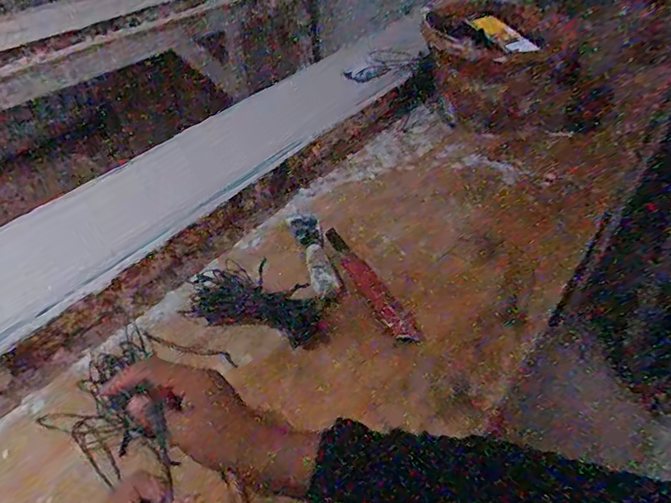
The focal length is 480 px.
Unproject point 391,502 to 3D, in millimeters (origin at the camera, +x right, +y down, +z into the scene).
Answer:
(44, 199, 384)

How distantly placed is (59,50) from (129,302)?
3.030 feet

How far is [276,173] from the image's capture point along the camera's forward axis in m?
0.72

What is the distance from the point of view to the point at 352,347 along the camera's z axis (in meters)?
0.51

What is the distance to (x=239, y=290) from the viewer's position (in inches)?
21.37

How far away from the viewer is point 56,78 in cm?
112.9

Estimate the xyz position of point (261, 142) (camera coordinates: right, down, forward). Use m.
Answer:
(-0.112, -0.165, 0.717)

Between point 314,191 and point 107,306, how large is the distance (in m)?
0.34

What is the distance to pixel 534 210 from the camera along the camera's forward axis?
0.51 metres

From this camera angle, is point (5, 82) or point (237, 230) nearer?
point (237, 230)

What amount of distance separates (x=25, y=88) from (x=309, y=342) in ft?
3.43

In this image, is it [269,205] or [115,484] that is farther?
[269,205]

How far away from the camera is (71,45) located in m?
1.12

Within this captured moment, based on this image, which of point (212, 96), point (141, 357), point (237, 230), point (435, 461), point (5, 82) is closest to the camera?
point (435, 461)

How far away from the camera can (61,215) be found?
65.2 centimetres

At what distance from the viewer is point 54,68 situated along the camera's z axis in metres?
1.14

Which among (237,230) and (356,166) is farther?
(356,166)

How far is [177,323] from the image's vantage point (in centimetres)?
53.2

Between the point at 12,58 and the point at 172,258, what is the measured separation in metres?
0.91

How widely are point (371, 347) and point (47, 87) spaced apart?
109.6cm

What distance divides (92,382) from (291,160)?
0.42m

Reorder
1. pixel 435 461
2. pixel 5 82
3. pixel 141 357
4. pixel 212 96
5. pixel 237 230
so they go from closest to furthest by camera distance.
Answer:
pixel 435 461 → pixel 141 357 → pixel 237 230 → pixel 212 96 → pixel 5 82

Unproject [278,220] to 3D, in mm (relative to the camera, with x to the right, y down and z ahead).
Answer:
(-81, -44, 679)
